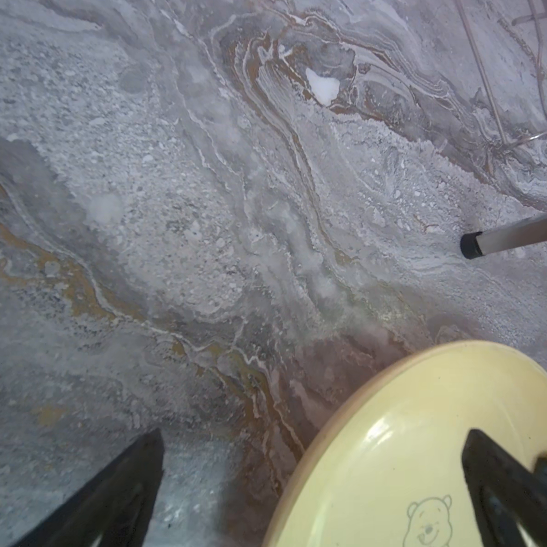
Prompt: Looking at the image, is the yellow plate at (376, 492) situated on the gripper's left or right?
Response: Right.

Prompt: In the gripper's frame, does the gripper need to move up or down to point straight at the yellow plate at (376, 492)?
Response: Down.

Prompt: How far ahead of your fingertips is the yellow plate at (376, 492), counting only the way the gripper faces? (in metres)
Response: Approx. 0.023 m.

